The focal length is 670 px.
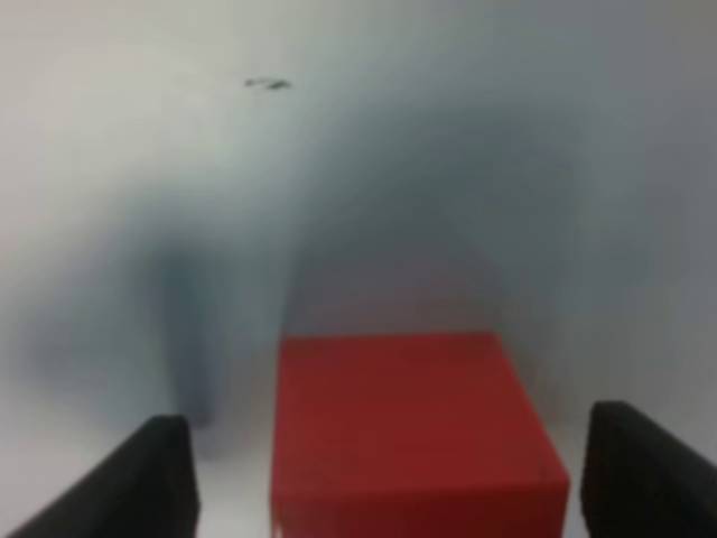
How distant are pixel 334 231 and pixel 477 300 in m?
0.032

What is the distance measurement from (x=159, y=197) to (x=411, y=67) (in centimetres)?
4.9

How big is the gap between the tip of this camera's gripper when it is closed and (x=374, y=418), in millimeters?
14

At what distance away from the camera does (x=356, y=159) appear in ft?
0.389

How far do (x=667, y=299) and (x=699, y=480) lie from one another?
53 millimetres

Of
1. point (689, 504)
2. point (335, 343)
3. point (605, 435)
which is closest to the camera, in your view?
point (689, 504)

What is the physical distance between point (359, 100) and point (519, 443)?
0.061 m

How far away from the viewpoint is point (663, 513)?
0.091 m

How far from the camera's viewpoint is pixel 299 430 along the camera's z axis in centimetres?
10.5

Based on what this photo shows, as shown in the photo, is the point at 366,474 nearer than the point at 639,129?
Yes

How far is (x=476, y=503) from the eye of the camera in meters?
0.097

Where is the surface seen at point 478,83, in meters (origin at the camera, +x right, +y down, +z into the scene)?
(0.021, -0.032, 0.115)

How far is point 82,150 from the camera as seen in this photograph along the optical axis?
114 mm

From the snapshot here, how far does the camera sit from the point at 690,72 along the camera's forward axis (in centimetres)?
11.8

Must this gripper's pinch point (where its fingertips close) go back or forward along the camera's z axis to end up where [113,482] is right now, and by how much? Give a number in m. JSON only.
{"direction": "back", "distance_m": 0.027}

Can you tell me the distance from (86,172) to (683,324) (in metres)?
0.117

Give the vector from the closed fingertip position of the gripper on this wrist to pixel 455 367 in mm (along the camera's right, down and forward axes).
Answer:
(13, -14, 3)

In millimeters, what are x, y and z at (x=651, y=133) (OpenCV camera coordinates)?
(53, -25, 121)

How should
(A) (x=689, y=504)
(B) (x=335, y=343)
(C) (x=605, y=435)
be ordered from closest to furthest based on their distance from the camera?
(A) (x=689, y=504) < (C) (x=605, y=435) < (B) (x=335, y=343)

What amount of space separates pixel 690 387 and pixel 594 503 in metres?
0.044

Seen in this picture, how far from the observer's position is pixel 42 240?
0.119 m

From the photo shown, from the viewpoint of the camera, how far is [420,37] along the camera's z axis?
112 millimetres

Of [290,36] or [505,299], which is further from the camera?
[505,299]

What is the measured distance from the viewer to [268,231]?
12.2 centimetres

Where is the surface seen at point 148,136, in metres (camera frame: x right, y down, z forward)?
(-0.035, -0.023, 0.114)

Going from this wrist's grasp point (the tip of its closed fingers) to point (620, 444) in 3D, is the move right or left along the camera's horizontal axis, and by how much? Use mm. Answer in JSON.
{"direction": "right", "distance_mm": 35}

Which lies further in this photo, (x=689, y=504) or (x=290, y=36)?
(x=290, y=36)
